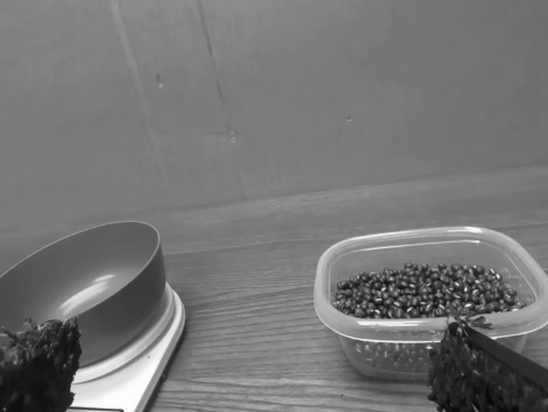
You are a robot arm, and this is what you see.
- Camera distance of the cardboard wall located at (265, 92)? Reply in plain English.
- It's roughly 579 millimeters from the lens.
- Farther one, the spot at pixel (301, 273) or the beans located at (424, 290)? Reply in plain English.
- That would be the spot at pixel (301, 273).
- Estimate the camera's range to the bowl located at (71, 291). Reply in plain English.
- The camera is 399 millimeters from the bowl located at (71, 291).
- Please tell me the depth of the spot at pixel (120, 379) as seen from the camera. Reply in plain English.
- 310 millimeters or so.
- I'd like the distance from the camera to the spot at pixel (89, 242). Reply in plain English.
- It's roughly 409 millimeters from the lens.
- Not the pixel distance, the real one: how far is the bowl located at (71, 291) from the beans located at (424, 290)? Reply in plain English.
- approx 359 millimeters
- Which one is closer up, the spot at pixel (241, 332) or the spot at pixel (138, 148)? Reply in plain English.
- Looks like the spot at pixel (241, 332).
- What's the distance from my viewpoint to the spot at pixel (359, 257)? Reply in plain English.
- The depth is 341 millimeters.
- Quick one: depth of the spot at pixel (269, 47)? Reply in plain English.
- That's 548 millimeters.
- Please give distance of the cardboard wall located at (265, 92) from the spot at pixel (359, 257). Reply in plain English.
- 338 millimeters
